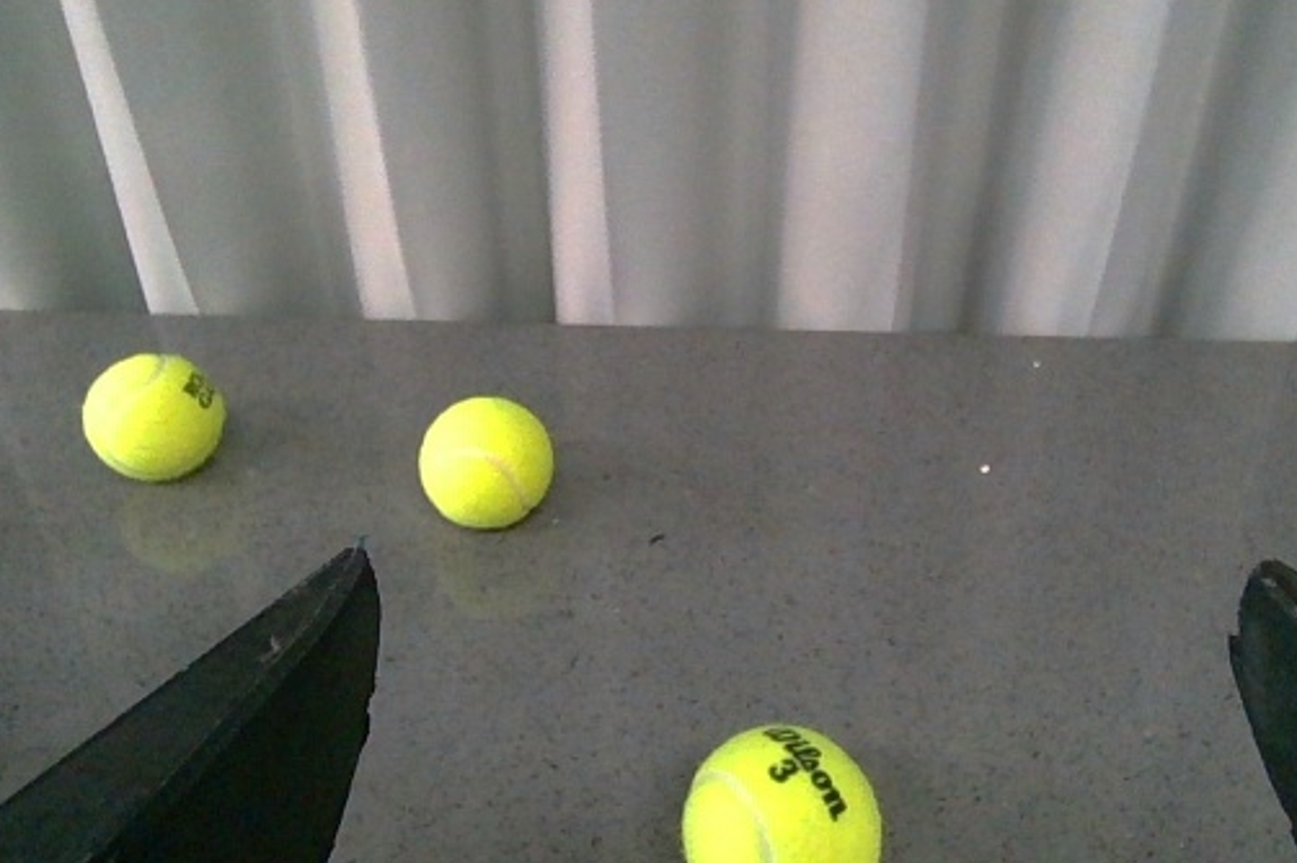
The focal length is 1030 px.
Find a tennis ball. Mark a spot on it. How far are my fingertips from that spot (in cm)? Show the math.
Where the fingertips would meet: at (787, 584), depth ≈ 10.0 cm
Tennis ball: at (781, 830), depth ≈ 32.4 cm
Forward = object depth − fingertip depth = 32.4 − 10.0 = 22.4 cm
Right of the fingertips ≈ 1.6 cm
Down from the fingertips ≈ 12.8 cm
Distance = √(forward² + right² + down²) = √(22.4² + 1.6² + 12.8²) = 25.8 cm
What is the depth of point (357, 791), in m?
0.397
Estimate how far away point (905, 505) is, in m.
0.559
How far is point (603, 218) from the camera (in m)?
0.700
